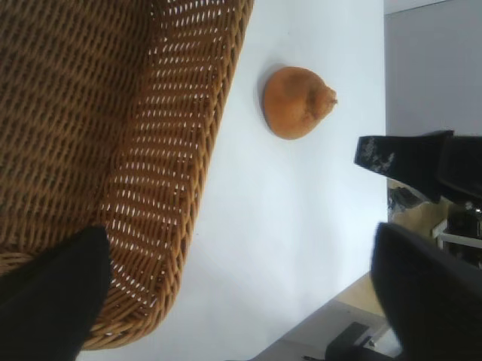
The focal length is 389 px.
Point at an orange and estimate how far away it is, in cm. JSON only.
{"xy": [295, 102], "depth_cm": 43.7}
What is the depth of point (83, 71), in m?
0.280
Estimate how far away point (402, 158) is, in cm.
26.7
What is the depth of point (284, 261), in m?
0.504
